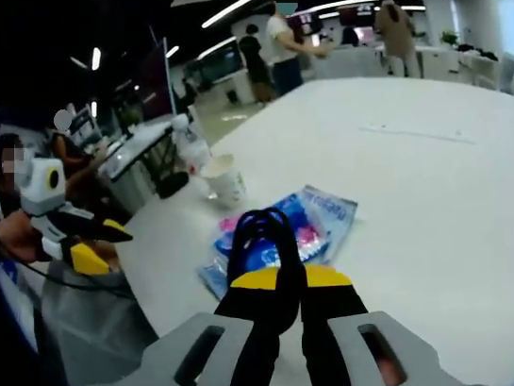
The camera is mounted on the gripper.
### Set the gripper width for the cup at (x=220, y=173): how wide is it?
~2.2 in

